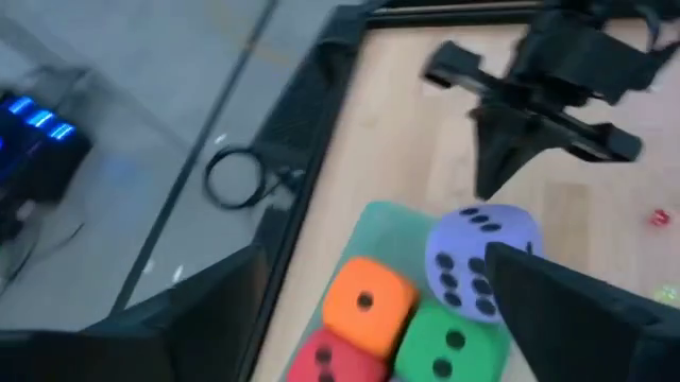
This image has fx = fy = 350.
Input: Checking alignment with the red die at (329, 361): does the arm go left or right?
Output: Left
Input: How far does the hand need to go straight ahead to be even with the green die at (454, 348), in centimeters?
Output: 13.8 cm
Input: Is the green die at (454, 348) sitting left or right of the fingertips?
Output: Right
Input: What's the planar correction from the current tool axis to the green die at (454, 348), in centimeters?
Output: 8.6 cm to the right, 17.2 cm down
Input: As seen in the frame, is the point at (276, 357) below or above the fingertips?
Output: Below
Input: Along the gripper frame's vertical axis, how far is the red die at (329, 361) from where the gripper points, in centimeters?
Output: 20.0 cm down
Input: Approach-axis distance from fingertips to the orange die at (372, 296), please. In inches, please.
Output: 7.3 in
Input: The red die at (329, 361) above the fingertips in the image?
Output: No
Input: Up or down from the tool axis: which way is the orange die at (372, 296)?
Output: Down
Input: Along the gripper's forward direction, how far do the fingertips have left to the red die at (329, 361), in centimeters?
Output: 15.2 cm
